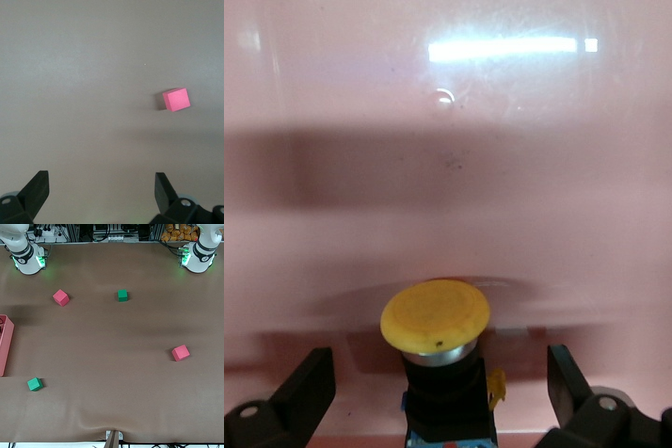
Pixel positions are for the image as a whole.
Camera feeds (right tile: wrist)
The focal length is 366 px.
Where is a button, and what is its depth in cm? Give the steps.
Pixel: (437, 320)
Endpoints: (380, 328), (487, 304)
Apparent span = √((487 - 380)² + (328 - 304)²) = 110 px
True span ≈ 3.9 cm
Distance = focal length × true span / apparent span = 366 × 3.9 / 110 = 13.0 cm
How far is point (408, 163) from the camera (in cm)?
13.2
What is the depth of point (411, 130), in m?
0.128
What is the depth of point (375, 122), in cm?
12.7
